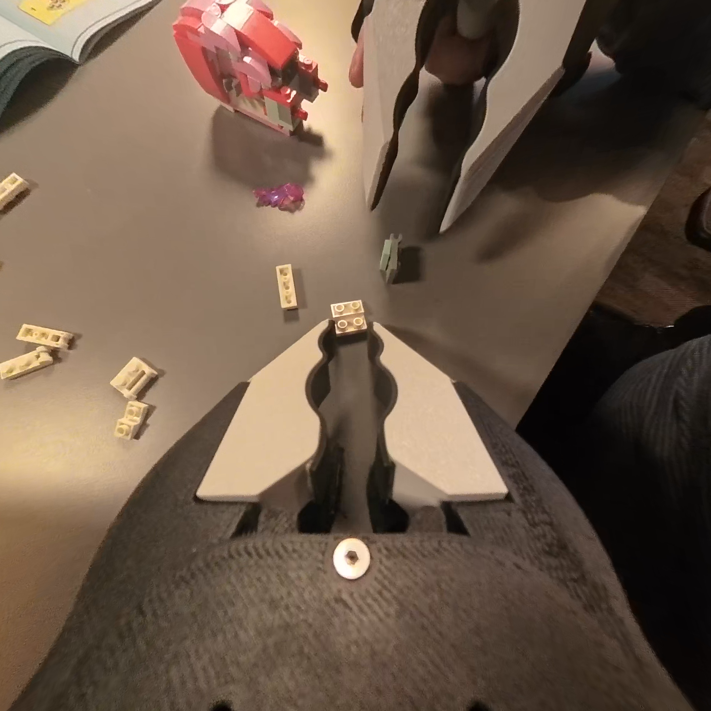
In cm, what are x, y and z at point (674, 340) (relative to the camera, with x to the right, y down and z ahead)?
(28.8, -1.3, 27.0)

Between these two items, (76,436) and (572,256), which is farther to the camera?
(572,256)

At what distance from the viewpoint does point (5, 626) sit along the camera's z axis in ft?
0.394

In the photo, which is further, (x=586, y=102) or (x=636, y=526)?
(x=586, y=102)

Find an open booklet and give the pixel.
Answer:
[46,34]

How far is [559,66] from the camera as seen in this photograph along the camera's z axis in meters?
0.105

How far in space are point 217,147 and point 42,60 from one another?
12.0 cm

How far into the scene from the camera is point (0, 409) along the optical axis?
141 mm

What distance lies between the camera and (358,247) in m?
0.167

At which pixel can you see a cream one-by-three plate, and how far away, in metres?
[287,286], 0.156 metres

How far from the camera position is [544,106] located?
19.4 cm

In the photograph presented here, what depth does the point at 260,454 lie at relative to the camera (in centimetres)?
7.2

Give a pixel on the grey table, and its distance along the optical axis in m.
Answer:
(154,238), 0.166 m

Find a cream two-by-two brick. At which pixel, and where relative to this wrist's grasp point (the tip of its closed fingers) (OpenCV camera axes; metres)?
[348, 318], offset (-0.004, -0.004, 0.001)

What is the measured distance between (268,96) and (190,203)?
71mm

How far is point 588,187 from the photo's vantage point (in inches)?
7.04

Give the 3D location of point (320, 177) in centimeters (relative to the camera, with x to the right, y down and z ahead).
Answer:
(-2.1, -10.7, 17.8)

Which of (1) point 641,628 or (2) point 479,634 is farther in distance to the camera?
(1) point 641,628

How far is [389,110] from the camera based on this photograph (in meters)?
0.116

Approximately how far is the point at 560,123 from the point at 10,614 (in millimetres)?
378

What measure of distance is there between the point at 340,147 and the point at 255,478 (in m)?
0.196
